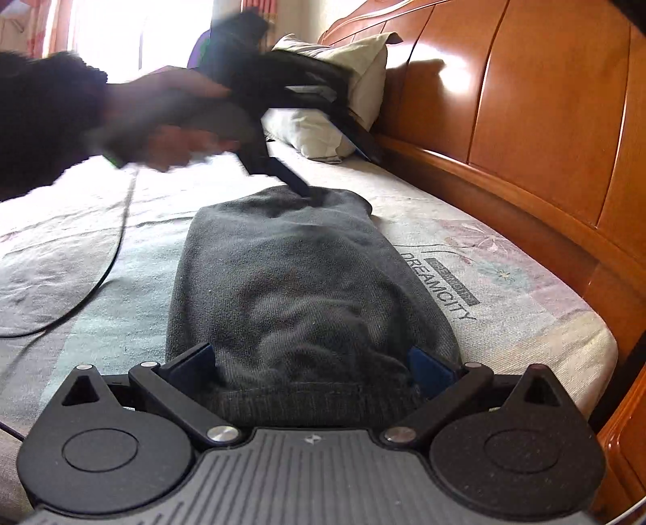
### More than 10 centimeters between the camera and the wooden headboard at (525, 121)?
yes

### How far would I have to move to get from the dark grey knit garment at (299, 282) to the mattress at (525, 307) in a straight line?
18.0 centimeters

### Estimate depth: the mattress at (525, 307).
19.5 centimeters

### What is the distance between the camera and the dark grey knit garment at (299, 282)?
16.1 centimeters

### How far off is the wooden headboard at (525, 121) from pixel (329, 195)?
29.3 centimeters

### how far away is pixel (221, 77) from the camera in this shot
17.6 centimeters

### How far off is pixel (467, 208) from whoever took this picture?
40.7 centimeters

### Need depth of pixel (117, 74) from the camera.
173.0 centimeters

